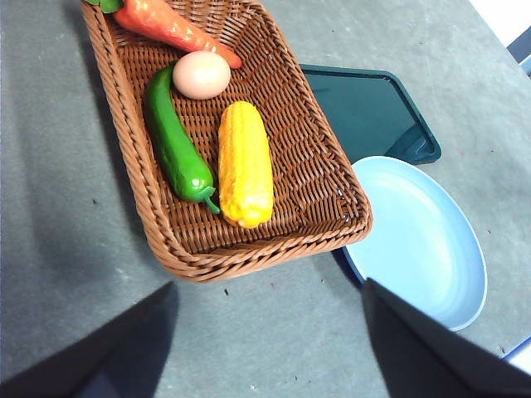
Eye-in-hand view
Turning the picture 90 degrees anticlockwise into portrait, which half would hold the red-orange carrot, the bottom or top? bottom
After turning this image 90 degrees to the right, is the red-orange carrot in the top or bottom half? top
